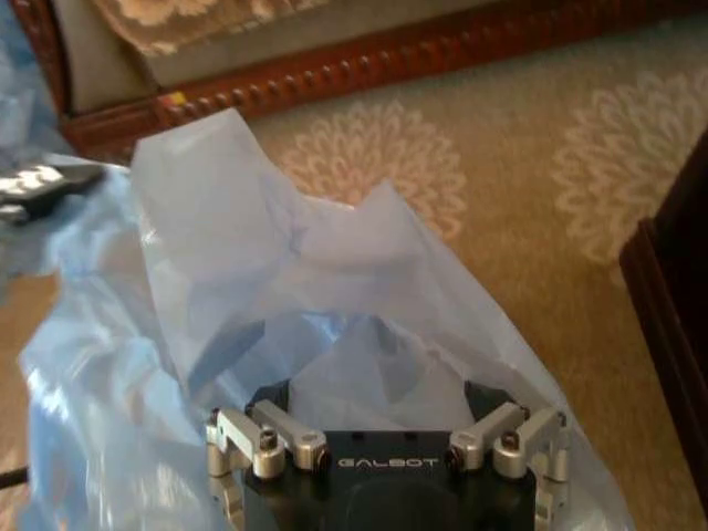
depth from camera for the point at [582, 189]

63.1 centimeters

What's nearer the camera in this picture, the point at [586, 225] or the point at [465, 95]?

the point at [586, 225]

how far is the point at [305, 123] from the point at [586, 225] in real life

61.1 centimeters

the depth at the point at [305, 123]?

86.4 centimeters

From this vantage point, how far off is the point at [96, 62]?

71.8 centimeters

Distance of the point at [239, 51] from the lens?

69.9 centimeters

